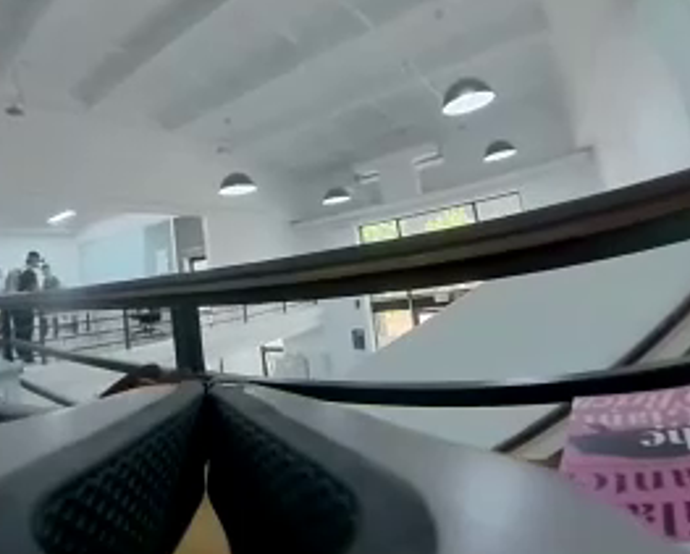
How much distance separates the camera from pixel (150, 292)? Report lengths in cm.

83.9 centimetres.

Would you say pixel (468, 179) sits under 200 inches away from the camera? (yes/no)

No.

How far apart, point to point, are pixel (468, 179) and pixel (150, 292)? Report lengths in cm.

736.0 centimetres.

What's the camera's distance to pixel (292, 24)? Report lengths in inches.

158.3 inches.

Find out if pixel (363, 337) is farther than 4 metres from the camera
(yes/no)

Yes.

